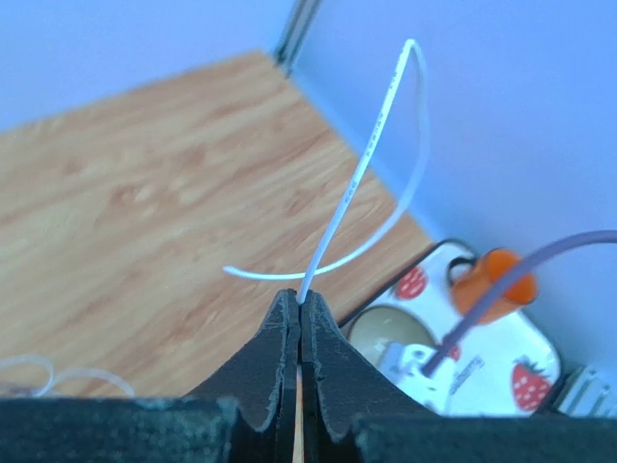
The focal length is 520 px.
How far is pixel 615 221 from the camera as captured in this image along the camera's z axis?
0.688 metres

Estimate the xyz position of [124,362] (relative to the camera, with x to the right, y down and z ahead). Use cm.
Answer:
(-20.1, 14.3, 56.2)

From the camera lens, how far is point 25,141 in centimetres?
64.9

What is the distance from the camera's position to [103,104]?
72.4 centimetres

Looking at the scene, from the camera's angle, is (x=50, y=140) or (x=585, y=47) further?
(x=50, y=140)

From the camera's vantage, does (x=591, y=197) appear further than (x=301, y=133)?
No

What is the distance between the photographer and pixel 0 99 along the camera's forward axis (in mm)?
604

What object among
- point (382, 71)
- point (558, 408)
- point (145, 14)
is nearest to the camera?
point (145, 14)

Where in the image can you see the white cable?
(366,156)

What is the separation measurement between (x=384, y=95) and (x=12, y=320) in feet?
2.028

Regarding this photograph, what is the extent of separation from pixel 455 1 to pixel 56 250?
1.971 ft

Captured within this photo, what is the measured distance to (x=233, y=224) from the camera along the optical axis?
70.4 cm

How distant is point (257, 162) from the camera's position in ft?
2.538

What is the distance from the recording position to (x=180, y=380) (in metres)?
0.574

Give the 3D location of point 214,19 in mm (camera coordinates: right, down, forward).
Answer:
(-137, -308, 758)

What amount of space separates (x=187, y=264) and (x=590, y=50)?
1.805ft

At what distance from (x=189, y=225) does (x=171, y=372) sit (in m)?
0.195

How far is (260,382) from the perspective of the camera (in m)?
0.082
